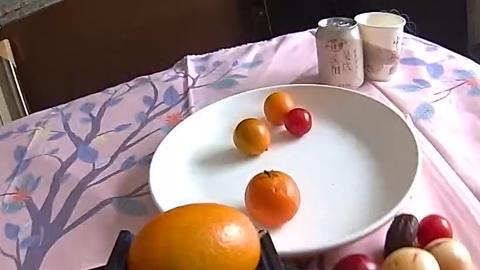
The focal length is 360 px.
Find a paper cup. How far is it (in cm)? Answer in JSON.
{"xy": [381, 43], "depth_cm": 40.8}
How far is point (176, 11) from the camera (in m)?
1.102
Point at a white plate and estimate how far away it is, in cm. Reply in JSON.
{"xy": [360, 171], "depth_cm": 31.1}
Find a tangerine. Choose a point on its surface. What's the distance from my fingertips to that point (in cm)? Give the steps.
Where the fingertips would meet: at (192, 246), depth ≈ 13.1 cm
Tangerine: at (271, 197), depth ≈ 26.5 cm
Forward = object depth − fingertip depth = 26.5 − 13.1 = 13.4 cm
Right of the fingertips ≈ 6.0 cm
Down from the fingertips ≈ -0.1 cm
Straight-line distance = √(forward² + right² + down²) = √(13.4² + 6.0² + (-0.1)²) = 14.7 cm
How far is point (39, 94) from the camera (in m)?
1.129
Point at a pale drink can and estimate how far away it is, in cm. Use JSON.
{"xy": [340, 53], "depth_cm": 41.5}
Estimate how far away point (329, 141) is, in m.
0.358
